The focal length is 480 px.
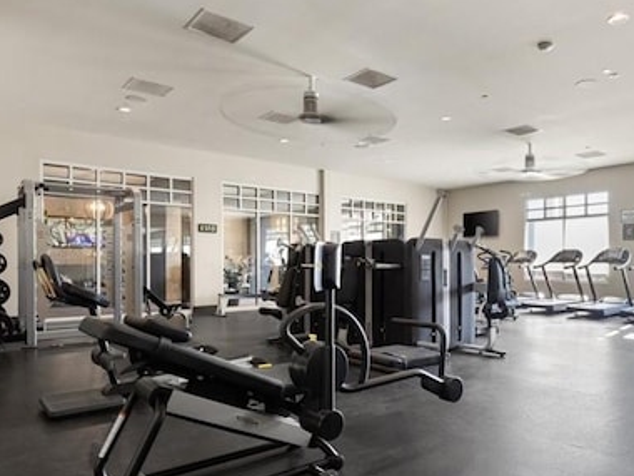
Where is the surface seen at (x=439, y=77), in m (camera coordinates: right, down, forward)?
(1.59, -2.04, 6.15)

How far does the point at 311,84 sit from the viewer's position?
6.26m

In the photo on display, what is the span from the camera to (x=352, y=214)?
44.9ft

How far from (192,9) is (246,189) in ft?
22.8

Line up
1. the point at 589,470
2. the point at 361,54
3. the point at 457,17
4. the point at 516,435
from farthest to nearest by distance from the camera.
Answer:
1. the point at 361,54
2. the point at 457,17
3. the point at 516,435
4. the point at 589,470

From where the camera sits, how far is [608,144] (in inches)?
363

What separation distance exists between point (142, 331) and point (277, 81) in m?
4.78

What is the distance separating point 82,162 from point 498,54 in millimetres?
7752

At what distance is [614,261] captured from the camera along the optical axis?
30.4 ft

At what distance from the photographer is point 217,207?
11.1 metres

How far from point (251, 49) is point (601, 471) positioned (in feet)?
16.8

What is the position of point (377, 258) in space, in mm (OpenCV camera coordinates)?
(733, 241, 5613)

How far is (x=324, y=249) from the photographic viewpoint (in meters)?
2.72

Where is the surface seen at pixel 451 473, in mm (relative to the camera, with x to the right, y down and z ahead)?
(734, 1284, 2494)

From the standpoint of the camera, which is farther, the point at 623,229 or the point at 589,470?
the point at 623,229

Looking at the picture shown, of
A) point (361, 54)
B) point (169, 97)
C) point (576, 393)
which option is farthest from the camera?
point (169, 97)

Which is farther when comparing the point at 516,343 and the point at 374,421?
the point at 516,343

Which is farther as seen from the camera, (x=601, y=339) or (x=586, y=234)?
(x=586, y=234)

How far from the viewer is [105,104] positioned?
26.0 feet

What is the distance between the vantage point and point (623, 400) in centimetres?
363

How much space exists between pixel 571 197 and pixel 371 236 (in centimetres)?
567

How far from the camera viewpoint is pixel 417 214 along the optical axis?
49.4ft

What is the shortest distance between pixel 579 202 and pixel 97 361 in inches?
491
